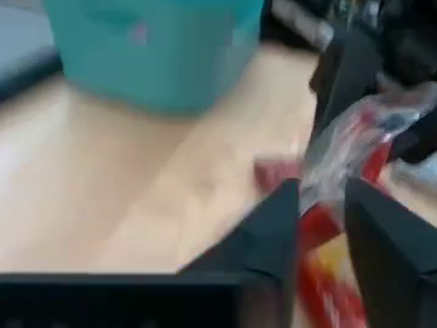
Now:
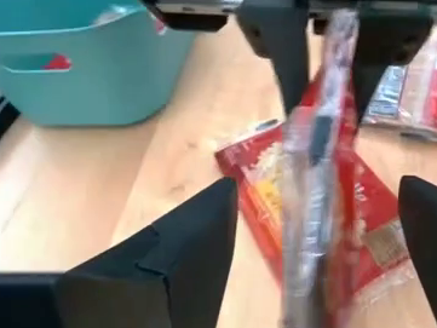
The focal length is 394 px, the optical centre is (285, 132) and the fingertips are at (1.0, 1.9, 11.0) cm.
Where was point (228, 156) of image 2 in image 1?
[267, 169]
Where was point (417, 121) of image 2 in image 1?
out of view
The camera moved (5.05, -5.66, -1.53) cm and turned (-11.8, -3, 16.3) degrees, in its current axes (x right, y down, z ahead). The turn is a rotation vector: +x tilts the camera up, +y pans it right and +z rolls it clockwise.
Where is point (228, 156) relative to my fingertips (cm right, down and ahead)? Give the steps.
Match in image 1: (267, 169)
Lens distortion: small
With the camera's turn undone = (267, 169) rotated by (11.8, 3, -16.3) degrees = (287, 89)
Shift in y = 89 − 156 = -67 px
Pixels from centre = 89 − 132 = -43 px
Depth = (focal length × move down − pixels from centre × move ahead) / shift = (394 × (-5.66) − (-43) × (-1.53)) / (-67) = (-2230.04 − 65.79) / (-67) = -2295.83 / (-67) = 34.3 cm
Right of the camera = (x − centre x) × depth / focal length = (228 − 285) × 34.3 / 394 = -5.0 cm
Down from the camera = (y − centre y) × depth / focal length = (156 − 132) × 34.3 / 394 = 2.1 cm
Offset = (right, down, depth) − fingertips = (-5.0, 2.1, 34.3) − (1.0, 1.9, 11.0) = (-6.0, 0.2, 23.3) cm
Between the fingers? no
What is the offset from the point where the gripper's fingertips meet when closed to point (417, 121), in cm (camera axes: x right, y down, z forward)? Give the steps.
Match in image 1: out of view, so can't triangulate
Estimated depth ≈ 35.4 cm
Right of the camera = (x − centre x) × depth / focal length = (417 − 285) × 35.4 / 394 = 11.9 cm
Down from the camera = (y − centre y) × depth / focal length = (121 − 132) × 35.4 / 394 = -1.0 cm
Offset = (right, down, depth) − fingertips = (11.9, -1.0, 35.4) − (1.0, 1.9, 11.0) = (10.9, -2.9, 24.4) cm
Between the fingers? no
